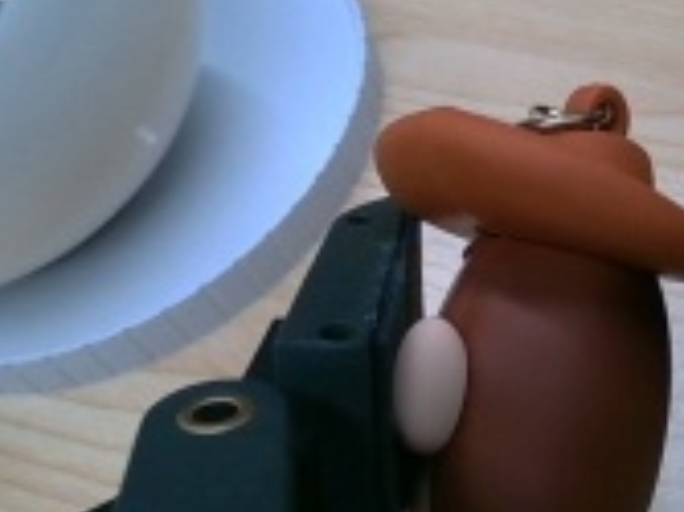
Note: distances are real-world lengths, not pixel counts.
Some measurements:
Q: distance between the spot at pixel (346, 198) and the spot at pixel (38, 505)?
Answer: About 10.3 cm.
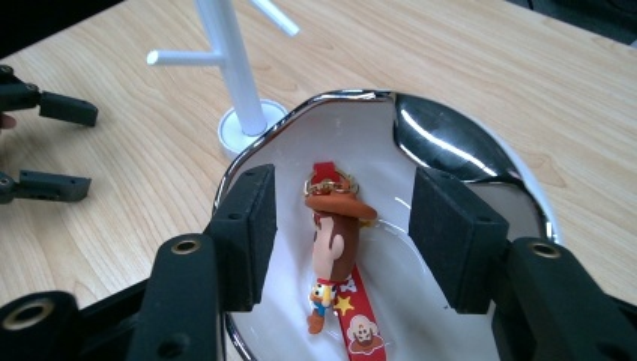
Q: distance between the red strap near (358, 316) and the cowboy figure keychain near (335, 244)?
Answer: About 3.9 cm.
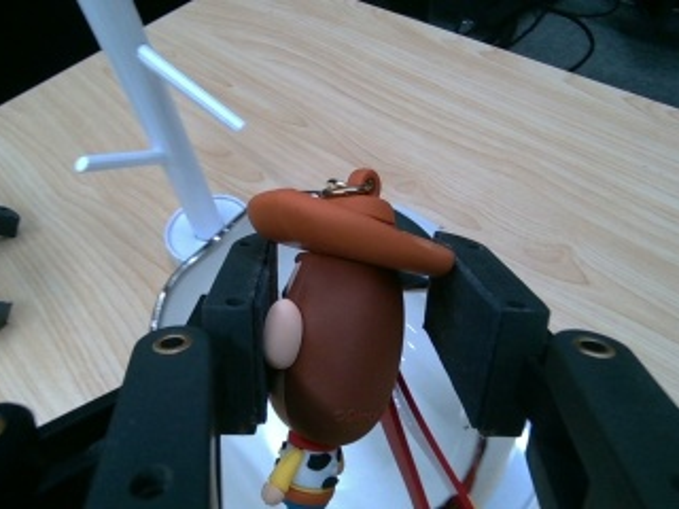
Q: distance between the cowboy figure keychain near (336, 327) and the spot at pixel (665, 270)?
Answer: About 25.3 cm.
